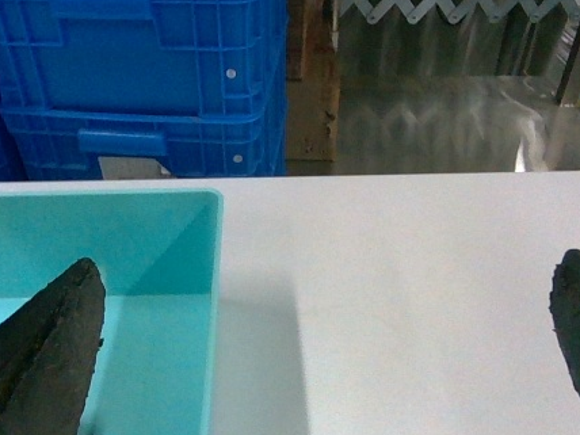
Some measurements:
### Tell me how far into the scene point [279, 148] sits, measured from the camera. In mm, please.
895 mm

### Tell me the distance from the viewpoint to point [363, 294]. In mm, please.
457 mm

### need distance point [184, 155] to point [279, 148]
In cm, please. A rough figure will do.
28 cm

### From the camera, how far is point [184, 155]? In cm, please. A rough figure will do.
64 cm

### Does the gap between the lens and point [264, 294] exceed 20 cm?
yep

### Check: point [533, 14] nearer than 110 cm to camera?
nope

